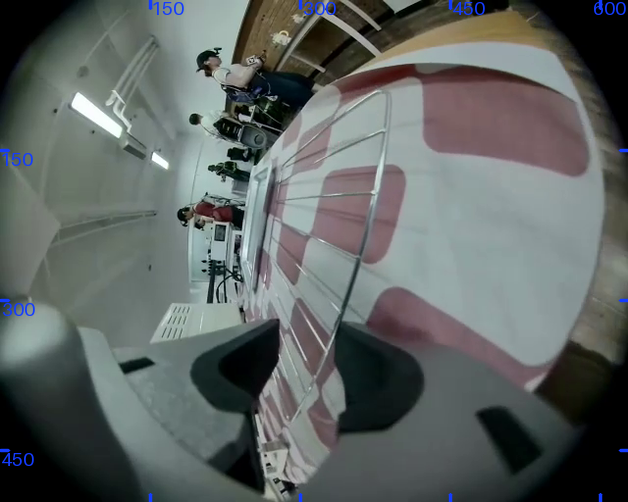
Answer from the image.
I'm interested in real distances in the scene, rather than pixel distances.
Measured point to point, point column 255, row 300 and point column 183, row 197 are 594.3 centimeters apart.
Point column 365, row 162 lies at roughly 9.8 centimeters from the camera.
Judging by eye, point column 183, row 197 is 411.5 centimeters from the camera.
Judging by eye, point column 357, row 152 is 10.4 centimeters from the camera.
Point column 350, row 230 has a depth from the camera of 11.3 centimeters.
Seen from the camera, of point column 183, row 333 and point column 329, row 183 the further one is point column 183, row 333.
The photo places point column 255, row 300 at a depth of 35.8 centimeters.
